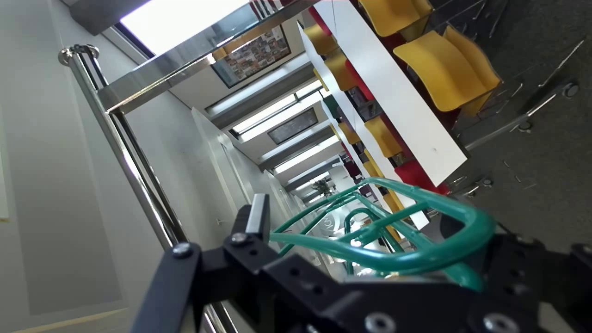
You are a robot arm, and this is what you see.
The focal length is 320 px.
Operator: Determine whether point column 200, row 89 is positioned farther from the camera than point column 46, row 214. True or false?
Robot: True.
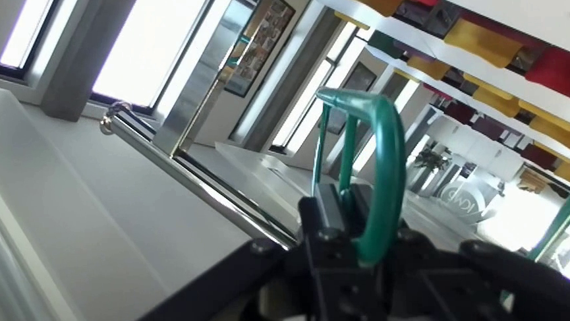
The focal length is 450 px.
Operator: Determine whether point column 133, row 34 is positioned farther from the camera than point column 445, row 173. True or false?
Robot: False.
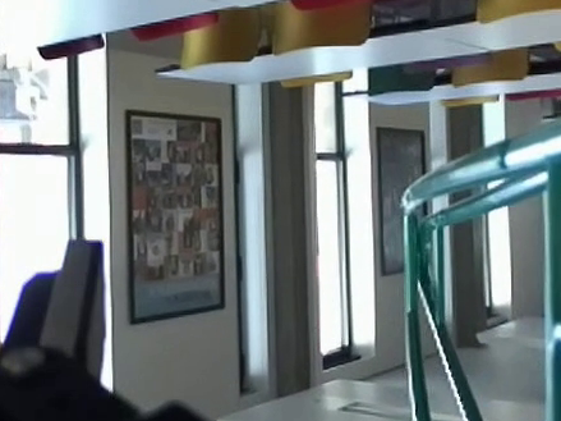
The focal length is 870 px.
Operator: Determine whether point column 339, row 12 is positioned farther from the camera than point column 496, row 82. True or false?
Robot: False.
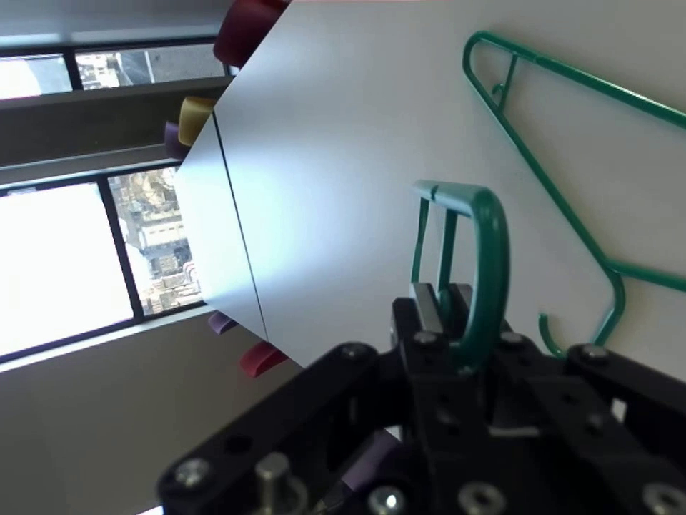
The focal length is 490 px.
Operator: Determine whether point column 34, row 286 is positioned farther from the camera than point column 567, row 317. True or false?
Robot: True.
